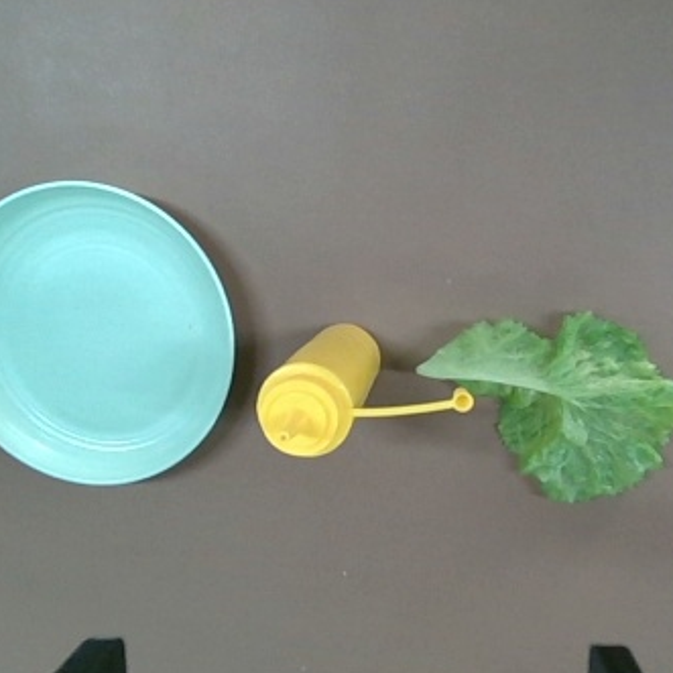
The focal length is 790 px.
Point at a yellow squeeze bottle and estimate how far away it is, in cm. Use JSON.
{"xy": [310, 401], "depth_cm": 37.3}
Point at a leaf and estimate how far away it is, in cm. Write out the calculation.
Pixel: (588, 413)
Edge pixels: (494, 321), (649, 471)
Size in pixels = √((649 − 494)² + (471 − 321)²) = 216 px
Actual size ≈ 14.1 cm
Depth = focal length × actual size ÷ size in pixels = 790 × 14.1 ÷ 216 = 51.6 cm
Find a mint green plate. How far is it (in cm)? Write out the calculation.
Pixel: (88, 330)
Edge pixels: (86, 184), (86, 482)
Size in pixels = 482 − 184 = 298 px
Actual size ≈ 19.8 cm
Depth = focal length × actual size ÷ size in pixels = 790 × 19.8 ÷ 298 = 52.5 cm
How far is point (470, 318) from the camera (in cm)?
50.9
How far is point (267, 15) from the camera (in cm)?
47.9
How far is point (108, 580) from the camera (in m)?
0.572
